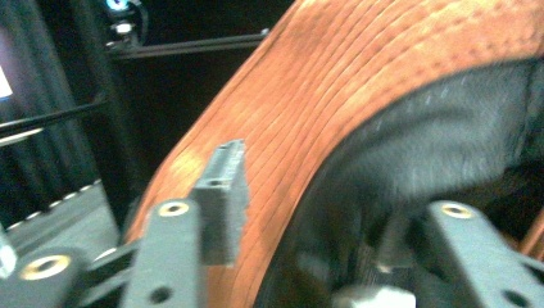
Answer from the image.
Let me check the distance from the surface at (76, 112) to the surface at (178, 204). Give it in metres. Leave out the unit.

1.349

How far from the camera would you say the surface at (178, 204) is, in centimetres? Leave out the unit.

7.8

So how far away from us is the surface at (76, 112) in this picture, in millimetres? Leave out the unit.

1154

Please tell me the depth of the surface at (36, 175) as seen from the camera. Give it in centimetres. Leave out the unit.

189.6

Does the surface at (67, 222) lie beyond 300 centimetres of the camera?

No

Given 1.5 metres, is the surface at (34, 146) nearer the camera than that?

No

